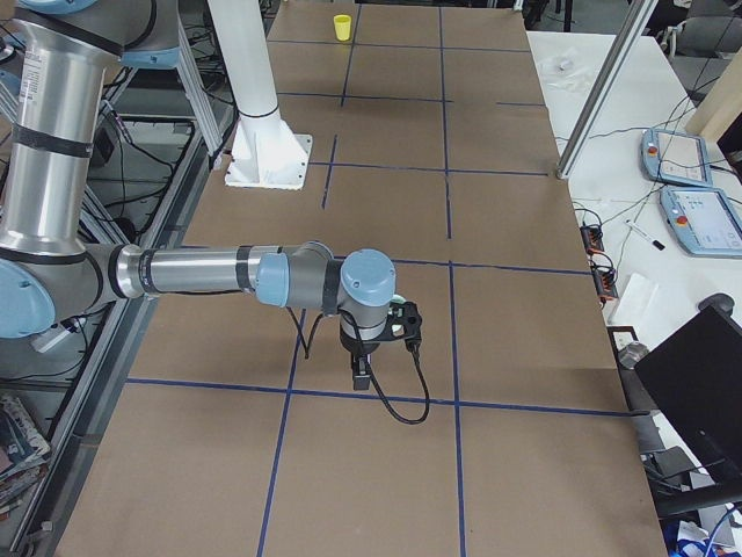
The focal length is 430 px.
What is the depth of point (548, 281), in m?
1.207
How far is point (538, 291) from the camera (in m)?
1.186
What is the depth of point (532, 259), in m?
1.255
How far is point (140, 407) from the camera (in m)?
1.002
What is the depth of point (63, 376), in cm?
179.3
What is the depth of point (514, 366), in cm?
105.9
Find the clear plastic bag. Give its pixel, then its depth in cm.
(566, 72), 194.9 cm
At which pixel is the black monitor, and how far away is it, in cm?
(697, 374), 82.1 cm
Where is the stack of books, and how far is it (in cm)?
(24, 450), 152.3 cm
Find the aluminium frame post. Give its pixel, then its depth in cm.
(637, 21), 101.8 cm
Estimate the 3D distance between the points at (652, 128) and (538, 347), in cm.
123.9
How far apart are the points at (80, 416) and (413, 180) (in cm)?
163.9
